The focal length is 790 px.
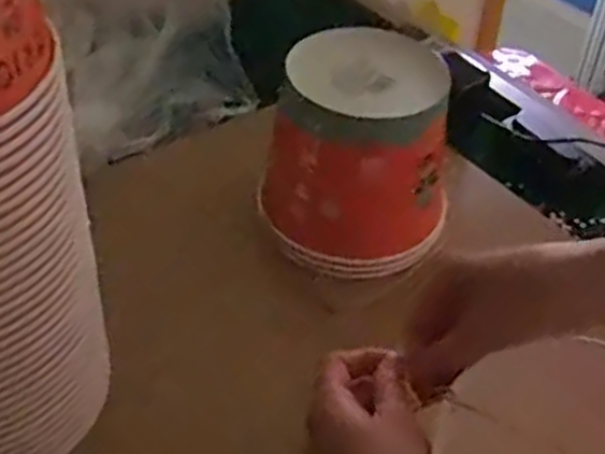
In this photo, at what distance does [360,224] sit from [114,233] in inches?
8.86

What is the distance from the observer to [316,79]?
0.597 metres

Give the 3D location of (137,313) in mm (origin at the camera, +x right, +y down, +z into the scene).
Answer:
(-140, 71, 702)

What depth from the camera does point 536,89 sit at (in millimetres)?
1191

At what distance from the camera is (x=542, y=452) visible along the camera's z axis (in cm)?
41.9

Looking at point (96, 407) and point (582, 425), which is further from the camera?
point (96, 407)

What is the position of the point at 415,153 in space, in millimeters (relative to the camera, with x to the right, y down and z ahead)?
(87, -57, 596)

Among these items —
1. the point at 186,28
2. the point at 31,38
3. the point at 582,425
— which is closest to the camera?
the point at 31,38

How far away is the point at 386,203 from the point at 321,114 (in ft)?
0.316

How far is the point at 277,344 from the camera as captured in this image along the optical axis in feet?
2.370

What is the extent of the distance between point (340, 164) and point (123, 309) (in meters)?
0.237

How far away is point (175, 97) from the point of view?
30.98 inches

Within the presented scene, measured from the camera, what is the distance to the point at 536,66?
3.853ft

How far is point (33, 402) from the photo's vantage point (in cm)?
49.8

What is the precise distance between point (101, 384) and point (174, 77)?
1.162 feet

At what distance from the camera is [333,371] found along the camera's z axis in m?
0.438

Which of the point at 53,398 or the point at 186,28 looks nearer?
the point at 53,398

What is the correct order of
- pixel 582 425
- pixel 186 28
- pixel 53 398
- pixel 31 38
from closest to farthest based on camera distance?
pixel 31 38 < pixel 582 425 < pixel 53 398 < pixel 186 28

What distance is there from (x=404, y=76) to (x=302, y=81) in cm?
8.2

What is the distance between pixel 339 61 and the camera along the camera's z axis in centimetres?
61.6

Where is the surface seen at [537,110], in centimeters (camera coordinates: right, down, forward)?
(25.8, -12.9, 84.4)

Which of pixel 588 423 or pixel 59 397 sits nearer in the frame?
pixel 588 423

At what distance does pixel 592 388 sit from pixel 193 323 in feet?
1.237
